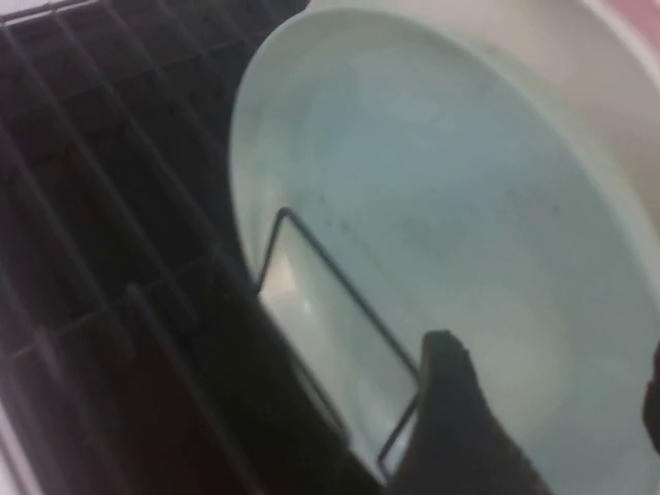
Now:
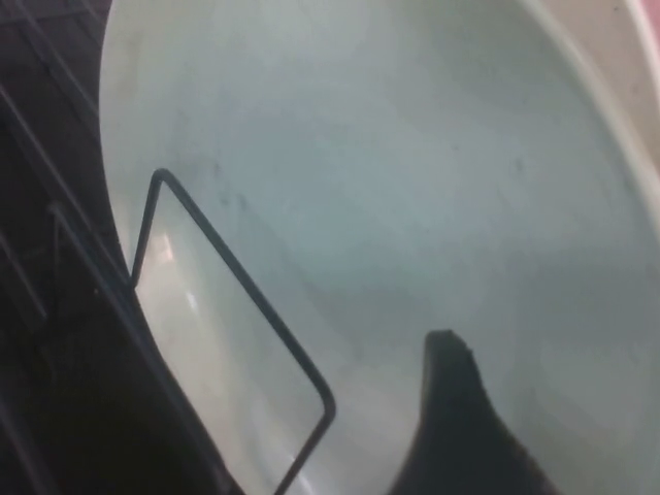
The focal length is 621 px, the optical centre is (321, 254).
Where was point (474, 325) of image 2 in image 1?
[530, 321]
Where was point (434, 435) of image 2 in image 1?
on the gripper
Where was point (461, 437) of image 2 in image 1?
on the gripper
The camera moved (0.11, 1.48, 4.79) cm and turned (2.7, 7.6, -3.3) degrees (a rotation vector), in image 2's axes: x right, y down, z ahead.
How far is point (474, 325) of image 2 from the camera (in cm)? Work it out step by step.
In image 1: (530, 321)
Lens distortion: small
With the camera's turn undone = (530, 321) rotated by (-2.7, -7.6, 3.3) degrees = (438, 357)
Shift in x = 438 − 474 = -36 px
Pixels from centre = 438 − 321 = 117 px
Depth = (focal length × move right − pixels from centre × move ahead) / shift = (621 × 0.11 − 117 × 4.79) / (-36) = (68.31 − 560.43) / (-36) = -492.12 / (-36) = 13.7 cm
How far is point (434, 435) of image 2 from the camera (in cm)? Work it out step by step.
In image 1: it moves with the camera, so can't triangulate
Depth by eye ≈ 7.8 cm
